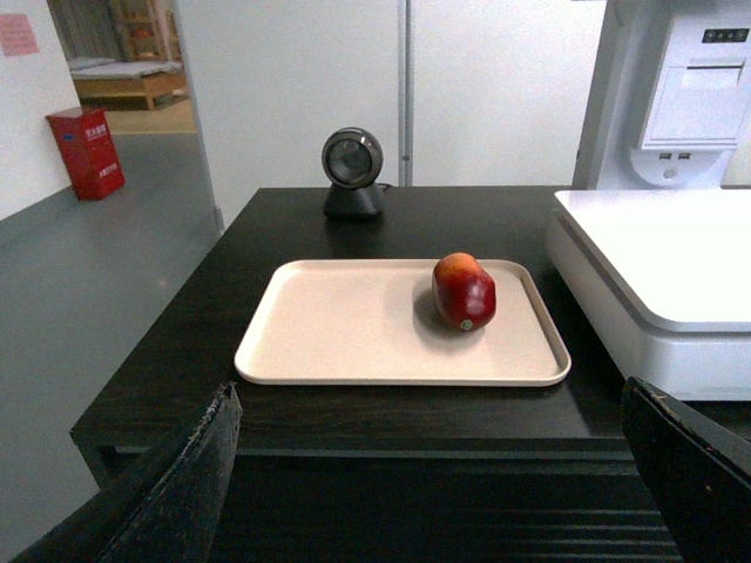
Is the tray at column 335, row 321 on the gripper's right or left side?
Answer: left
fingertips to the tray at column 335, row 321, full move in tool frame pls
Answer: left by 6.2 cm, down by 21.2 cm, forward by 33.9 cm
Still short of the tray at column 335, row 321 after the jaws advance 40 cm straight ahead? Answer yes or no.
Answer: no
